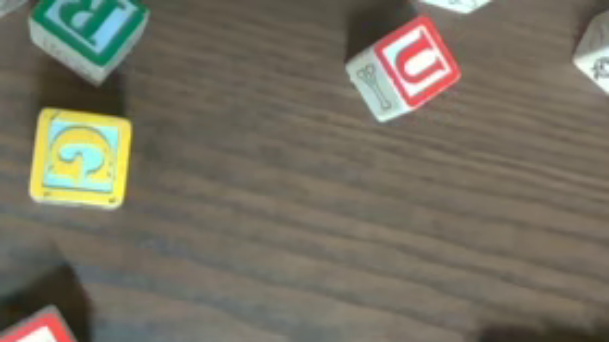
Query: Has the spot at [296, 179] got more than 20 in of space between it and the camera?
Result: no
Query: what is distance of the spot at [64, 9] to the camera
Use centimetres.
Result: 24.2 cm
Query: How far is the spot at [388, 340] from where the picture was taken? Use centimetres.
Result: 30.0 cm
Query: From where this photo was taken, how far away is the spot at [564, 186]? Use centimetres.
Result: 33.6 cm
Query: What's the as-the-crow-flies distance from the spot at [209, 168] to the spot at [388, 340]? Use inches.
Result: 4.1 in
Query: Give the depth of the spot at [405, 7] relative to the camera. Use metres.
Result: 0.318 m
